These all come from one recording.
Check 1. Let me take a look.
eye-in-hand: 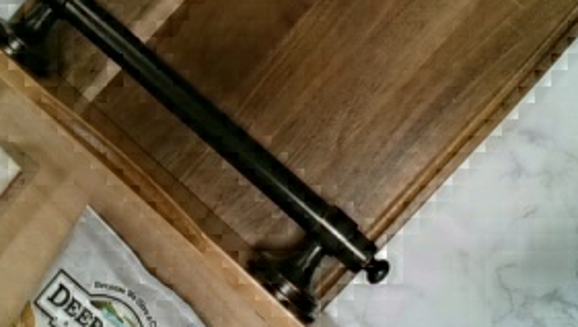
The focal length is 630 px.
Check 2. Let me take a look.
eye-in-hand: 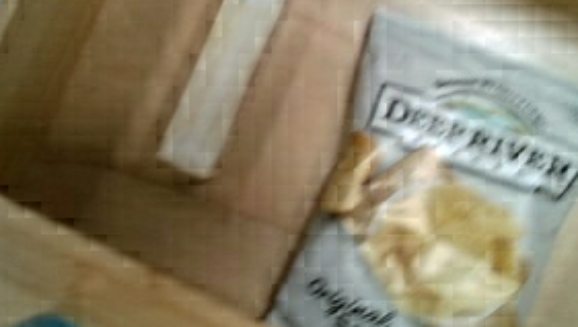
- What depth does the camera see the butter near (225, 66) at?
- 32.8 centimetres.
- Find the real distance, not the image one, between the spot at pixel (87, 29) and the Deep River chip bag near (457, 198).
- 22.4 centimetres.
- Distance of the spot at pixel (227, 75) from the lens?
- 32.8 centimetres.
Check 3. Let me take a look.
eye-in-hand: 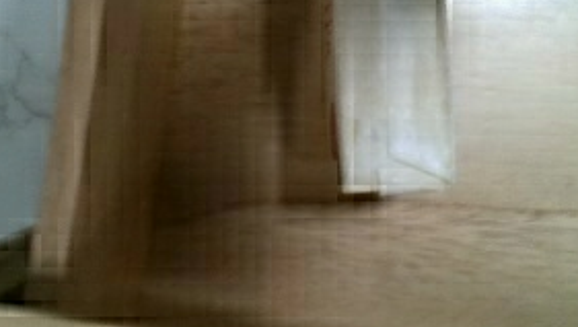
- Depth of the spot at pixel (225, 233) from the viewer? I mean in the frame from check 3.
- 22.3 centimetres.
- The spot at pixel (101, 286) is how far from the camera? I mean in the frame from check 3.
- 17.2 centimetres.
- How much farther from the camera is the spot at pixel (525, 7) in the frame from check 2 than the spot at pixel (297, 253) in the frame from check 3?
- 12.4 centimetres.
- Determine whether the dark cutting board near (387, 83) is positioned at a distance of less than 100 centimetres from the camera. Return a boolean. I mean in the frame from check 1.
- True
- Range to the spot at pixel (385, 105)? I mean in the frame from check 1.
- 43.9 centimetres.
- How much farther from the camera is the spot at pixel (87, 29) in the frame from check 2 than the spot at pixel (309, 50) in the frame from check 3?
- 14.1 centimetres.
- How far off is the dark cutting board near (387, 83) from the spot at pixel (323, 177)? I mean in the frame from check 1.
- 7.9 centimetres.
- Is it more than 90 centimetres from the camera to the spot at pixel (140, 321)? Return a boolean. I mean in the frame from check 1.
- False
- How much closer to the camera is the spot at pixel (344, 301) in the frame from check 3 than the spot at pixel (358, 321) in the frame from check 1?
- 23.1 centimetres.
